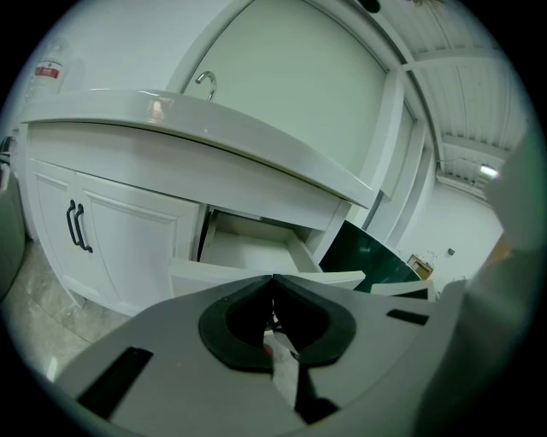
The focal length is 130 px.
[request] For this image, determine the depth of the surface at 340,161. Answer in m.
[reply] It's 0.939 m away.
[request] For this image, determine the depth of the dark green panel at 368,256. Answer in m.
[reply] It's 0.359 m away.
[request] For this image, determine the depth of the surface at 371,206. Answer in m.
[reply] It's 0.270 m away.
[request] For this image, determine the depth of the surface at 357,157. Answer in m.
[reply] It's 0.975 m away.
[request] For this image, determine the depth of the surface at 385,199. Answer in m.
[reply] It's 1.515 m away.
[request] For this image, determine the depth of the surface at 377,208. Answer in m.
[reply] It's 1.596 m away.
